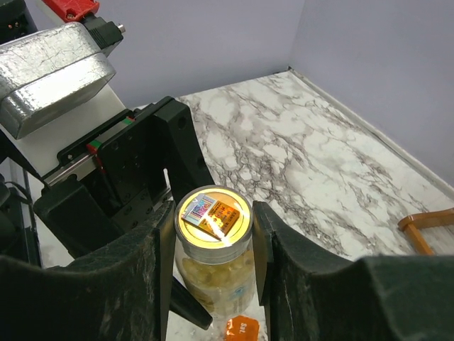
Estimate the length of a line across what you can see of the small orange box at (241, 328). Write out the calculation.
Physical span: about 4.1 cm
Endpoints: (225, 328), (258, 328)
Span in the image = 258 - 225 = 33 px
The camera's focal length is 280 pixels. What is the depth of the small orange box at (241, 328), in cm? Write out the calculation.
Depth = focal length * physical span / span in the image = 280 * 4.1 / 33 = 34.8 cm
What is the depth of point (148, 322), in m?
0.090
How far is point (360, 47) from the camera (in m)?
0.656
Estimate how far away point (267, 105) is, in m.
0.703
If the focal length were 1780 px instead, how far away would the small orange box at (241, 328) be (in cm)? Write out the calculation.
Depth = focal length * physical span / span in the image = 1780 * 4.1 / 33 = 221.2 cm
